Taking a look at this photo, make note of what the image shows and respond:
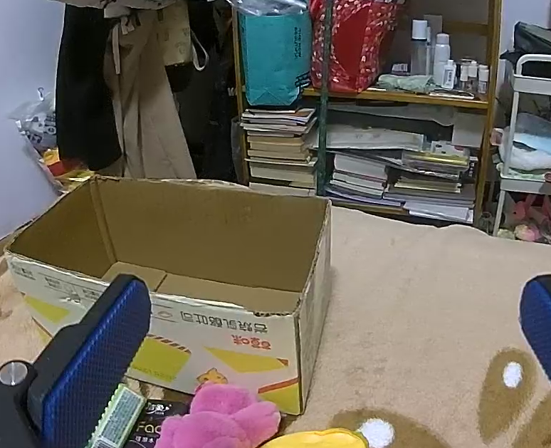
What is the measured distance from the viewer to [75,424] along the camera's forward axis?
0.074 m

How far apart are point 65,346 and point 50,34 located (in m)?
1.397

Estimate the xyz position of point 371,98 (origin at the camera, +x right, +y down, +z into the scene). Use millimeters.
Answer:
(242, -315, 1062)

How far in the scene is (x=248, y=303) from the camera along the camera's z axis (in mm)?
420

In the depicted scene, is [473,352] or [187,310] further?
[473,352]

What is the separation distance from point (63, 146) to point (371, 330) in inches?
41.89

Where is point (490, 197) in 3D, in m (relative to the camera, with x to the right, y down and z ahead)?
(0.574, -0.058, 1.084)

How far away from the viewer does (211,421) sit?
24.9 centimetres

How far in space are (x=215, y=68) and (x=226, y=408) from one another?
1152 mm

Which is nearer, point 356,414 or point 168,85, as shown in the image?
point 356,414

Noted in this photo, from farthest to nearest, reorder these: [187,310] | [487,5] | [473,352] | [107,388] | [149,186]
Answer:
[487,5]
[149,186]
[473,352]
[187,310]
[107,388]

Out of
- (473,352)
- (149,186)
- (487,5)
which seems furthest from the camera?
(487,5)

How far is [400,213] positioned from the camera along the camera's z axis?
1.177 m

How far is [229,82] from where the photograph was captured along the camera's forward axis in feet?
4.167

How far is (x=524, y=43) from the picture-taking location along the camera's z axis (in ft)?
2.449

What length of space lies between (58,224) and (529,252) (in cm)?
50.8

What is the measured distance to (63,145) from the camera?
1.135 metres

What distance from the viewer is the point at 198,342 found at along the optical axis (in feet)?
0.944

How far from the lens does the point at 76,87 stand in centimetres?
104.9

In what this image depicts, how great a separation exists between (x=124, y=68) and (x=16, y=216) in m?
0.608

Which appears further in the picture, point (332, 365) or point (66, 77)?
point (66, 77)

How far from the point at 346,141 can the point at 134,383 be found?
94.1 cm

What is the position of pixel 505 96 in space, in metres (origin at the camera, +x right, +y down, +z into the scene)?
(0.589, -0.316, 0.984)
